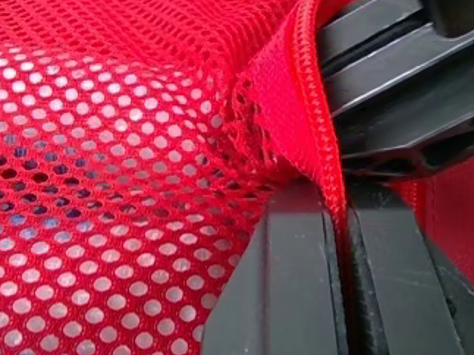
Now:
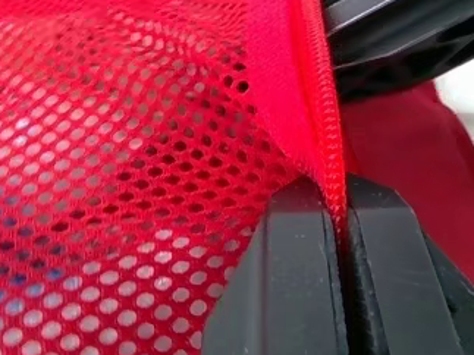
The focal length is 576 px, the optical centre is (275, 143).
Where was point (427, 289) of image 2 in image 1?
on the gripper
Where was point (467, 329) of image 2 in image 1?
on the gripper
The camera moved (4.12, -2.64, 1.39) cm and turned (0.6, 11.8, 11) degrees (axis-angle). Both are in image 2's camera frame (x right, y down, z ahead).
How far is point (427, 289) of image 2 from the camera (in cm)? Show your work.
Match in image 1: it moves with the camera, so can't triangulate
Depth ≈ 6.3 cm
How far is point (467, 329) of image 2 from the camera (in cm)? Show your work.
Match in image 1: it moves with the camera, so can't triangulate
Depth ≈ 6.0 cm
